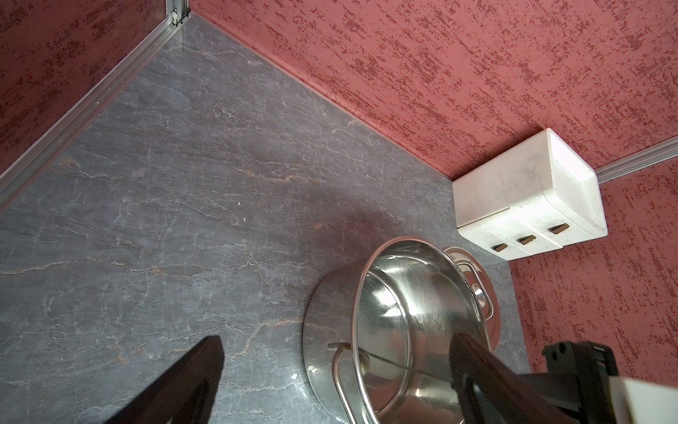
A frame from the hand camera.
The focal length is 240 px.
What forward distance along the tool axis separates the fingertips from the pot at (x=330, y=305)? Tell me briefly. -> 18.7 centimetres or so.
State the lateral offset of the pot at (x=330, y=305) with respect to the gripper tips. Tell me briefly. -> Best guess: 0.8 centimetres to the left.
